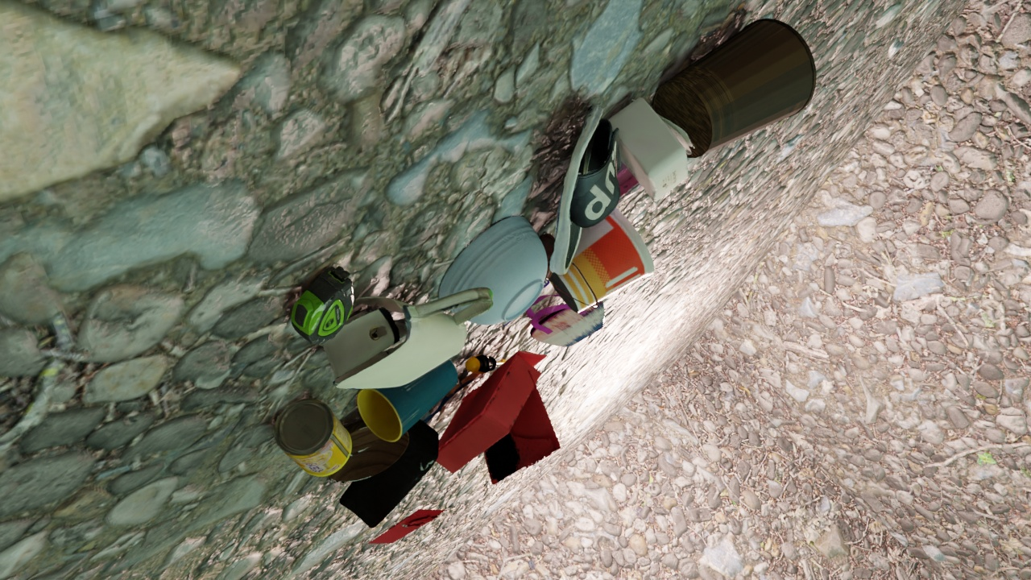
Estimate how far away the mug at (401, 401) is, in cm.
96.1
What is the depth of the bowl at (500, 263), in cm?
90.4
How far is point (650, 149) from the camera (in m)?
0.842
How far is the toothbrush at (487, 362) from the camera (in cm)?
120.9
